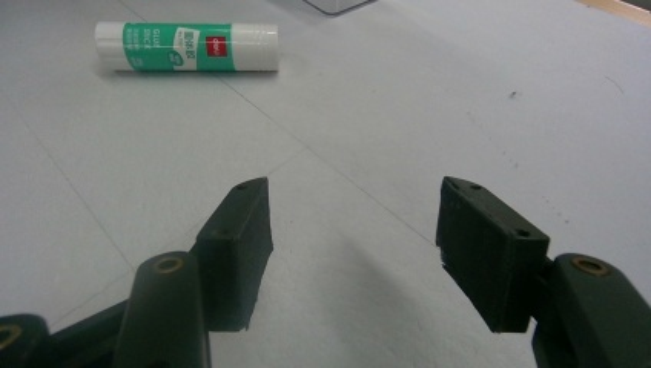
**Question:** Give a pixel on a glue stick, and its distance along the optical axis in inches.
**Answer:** (186, 46), 7.1 in

